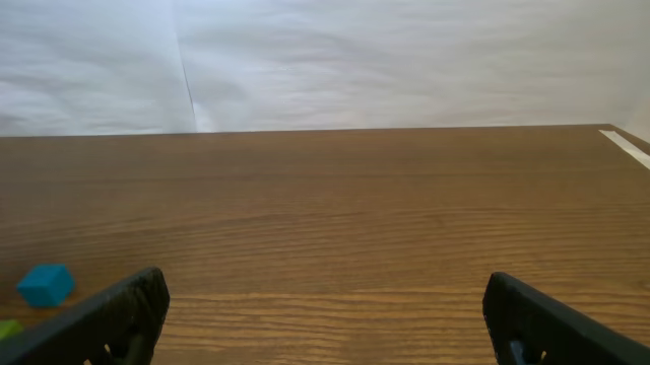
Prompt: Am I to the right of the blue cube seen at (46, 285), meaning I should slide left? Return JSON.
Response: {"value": true}

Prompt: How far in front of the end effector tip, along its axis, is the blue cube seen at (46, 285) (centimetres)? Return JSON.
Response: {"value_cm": 13.7}

